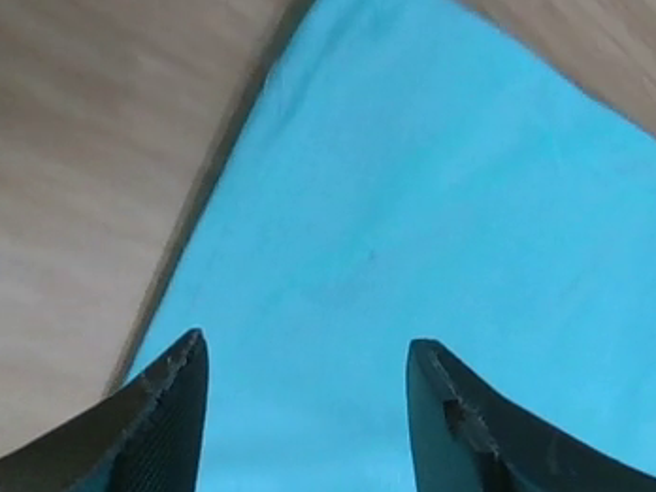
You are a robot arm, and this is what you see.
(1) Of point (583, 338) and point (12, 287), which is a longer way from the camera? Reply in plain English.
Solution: That would be point (583, 338).
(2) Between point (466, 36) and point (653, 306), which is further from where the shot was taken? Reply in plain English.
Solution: It's point (653, 306).
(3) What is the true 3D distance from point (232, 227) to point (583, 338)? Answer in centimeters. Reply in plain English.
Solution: The distance is about 18.3 centimetres.
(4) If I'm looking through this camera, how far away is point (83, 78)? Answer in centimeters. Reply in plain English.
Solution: About 18.4 centimetres from the camera.
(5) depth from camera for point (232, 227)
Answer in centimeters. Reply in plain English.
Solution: I'd say 22.0 centimetres.
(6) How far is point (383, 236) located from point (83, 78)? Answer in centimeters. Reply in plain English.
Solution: Just about 11.0 centimetres.
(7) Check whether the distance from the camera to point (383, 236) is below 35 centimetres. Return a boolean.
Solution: true
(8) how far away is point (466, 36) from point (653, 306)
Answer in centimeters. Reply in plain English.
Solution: Estimated: 17.8 centimetres.
